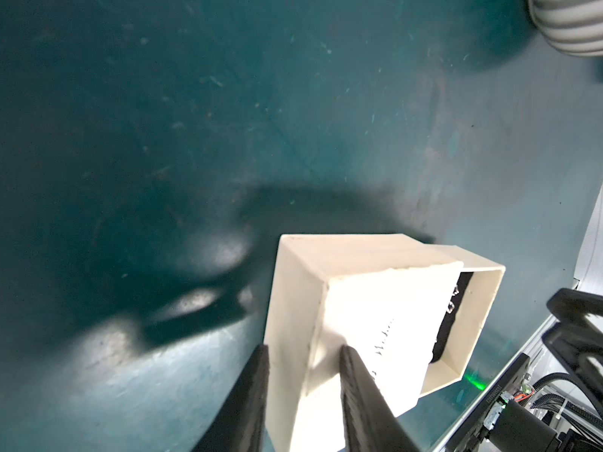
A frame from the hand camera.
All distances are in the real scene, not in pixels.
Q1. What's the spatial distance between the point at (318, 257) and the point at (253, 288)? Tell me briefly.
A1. 1.2 inches

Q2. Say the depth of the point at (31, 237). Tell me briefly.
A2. Depth: 2.5 inches.

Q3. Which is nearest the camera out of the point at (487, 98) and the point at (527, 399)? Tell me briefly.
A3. Looks like the point at (487, 98).

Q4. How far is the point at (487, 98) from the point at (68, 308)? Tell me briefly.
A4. About 8.5 inches apart.

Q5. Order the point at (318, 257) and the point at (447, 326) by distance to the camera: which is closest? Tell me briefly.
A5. The point at (318, 257) is closer.

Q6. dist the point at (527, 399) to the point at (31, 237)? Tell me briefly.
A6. ~24.6 inches

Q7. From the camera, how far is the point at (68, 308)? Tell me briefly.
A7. I'd estimate 2.9 inches.

